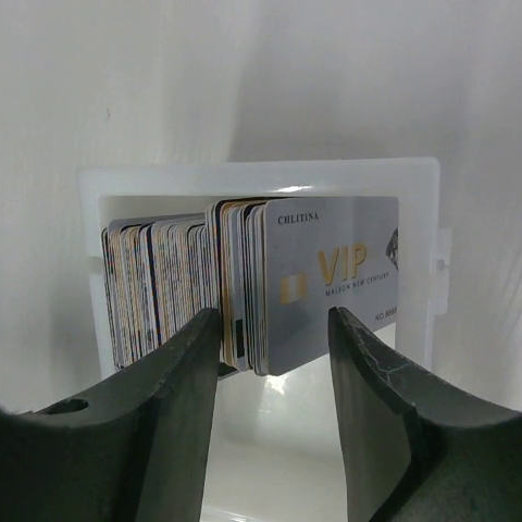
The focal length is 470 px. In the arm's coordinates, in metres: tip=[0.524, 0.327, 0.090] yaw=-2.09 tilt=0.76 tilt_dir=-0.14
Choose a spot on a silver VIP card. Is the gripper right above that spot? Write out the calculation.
Silver VIP card: at (331, 272)
Spot straight below the gripper: (273, 315)
Error right in the picture: about 0.015 m
Error up in the picture: about 0.013 m
Picture right, in the arm's axes = (cos(yaw), sin(yaw)) = (cos(-2.09), sin(-2.09)) = (-0.496, -0.868)
Picture up, in the arm's axes = (-sin(yaw), cos(yaw)) = (0.868, -0.496)
Move = error right * picture right + error up * picture up = 0.015 * (-0.496, -0.868) + 0.013 * (0.868, -0.496) = (0.004, -0.019) m
Goal = tip + move = (0.524, 0.327) + (0.004, -0.019) = (0.528, 0.308) m
Length of the move = sqrt(0.004^2 + (-0.019)^2) = 0.019 m
Lined up (within 0.02 m)? 0.019 < 0.02, so yes
